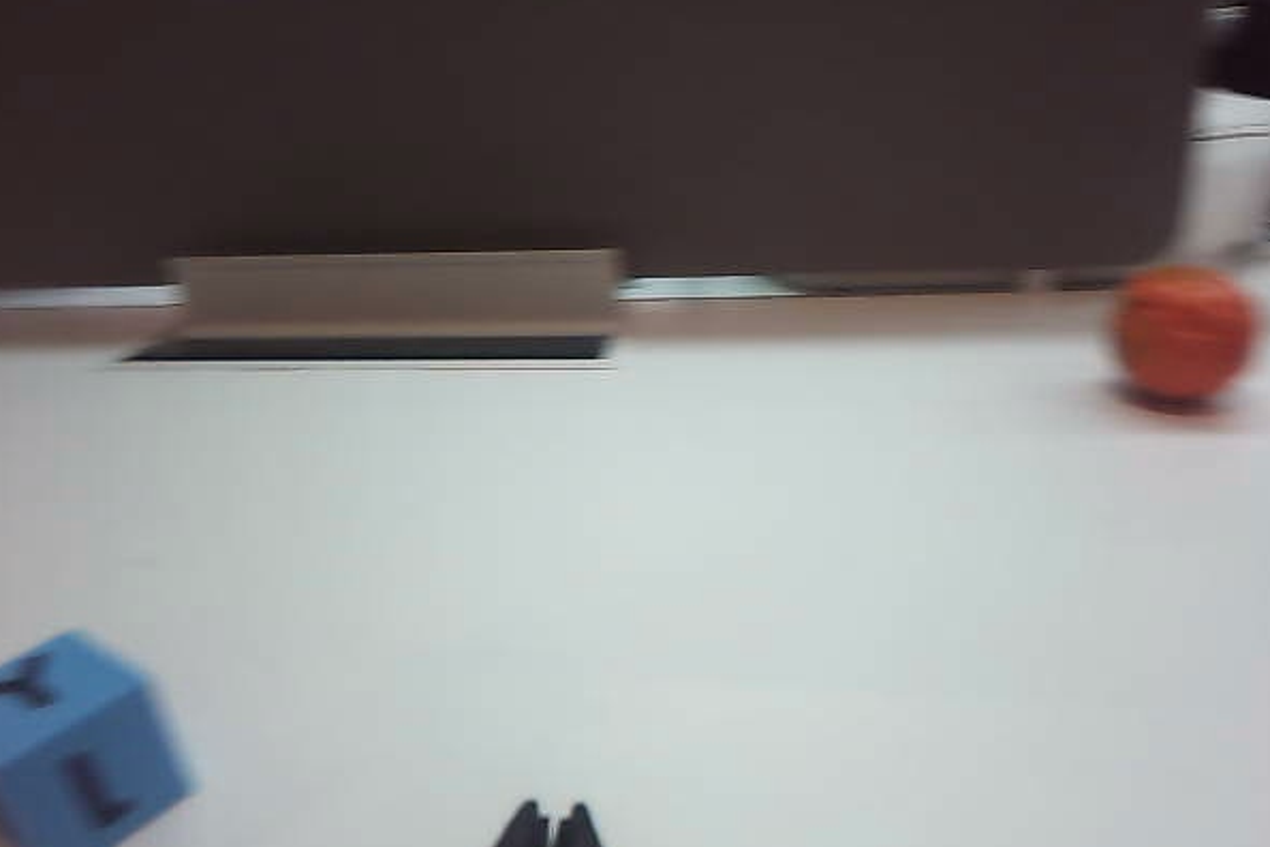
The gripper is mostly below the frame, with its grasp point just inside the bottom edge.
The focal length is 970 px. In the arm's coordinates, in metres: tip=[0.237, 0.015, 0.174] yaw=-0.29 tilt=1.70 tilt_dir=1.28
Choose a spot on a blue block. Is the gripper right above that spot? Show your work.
Blue block: at (69, 753)
Going straight down, the gripper lands: below the image
Gap right in the image: about -0.172 m
Gap up in the image: about 0.153 m
Image right, in the arm's axes = (cos(yaw), sin(yaw)) = (cos(-0.29), sin(-0.29)) = (0.958, -0.286)
Image up, in the arm's axes = (-sin(yaw), cos(yaw)) = (0.286, 0.958)
Move = gap right * image right + gap up * image up = -0.172 * (0.958, -0.286) + 0.153 * (0.286, 0.958) = (-0.121, 0.196) m
New position = tip + move = (0.237, 0.015) + (-0.121, 0.196) = (0.116, 0.211) m
Length of the move = sqrt((-0.121)^2 + 0.196^2) = 0.230 m
Lined up (within 0.02 m)? 0.230 >= 0.02, so no
